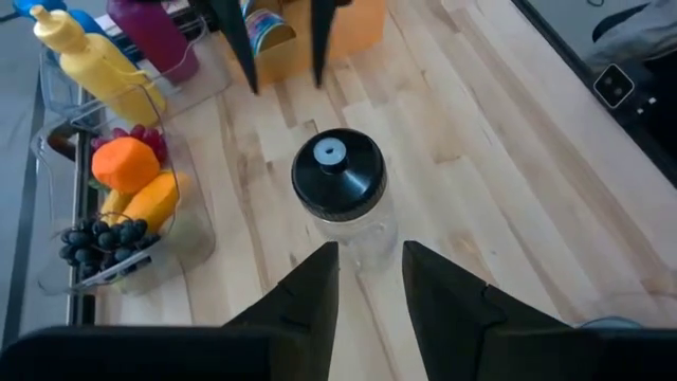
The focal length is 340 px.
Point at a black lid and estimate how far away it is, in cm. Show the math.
Pixel: (340, 178)
Edges: (292, 175), (386, 175)
Span in pixels = 386 - 292 = 94 px
True span: about 6.4 cm
Distance from the camera = focal length * true span / span in pixels = 340 * 6.4 / 94 = 23.1 cm
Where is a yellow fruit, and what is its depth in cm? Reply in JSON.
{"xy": [116, 201], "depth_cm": 46.1}
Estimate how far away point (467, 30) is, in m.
0.534
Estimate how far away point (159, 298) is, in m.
0.442
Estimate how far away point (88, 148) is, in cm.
55.5
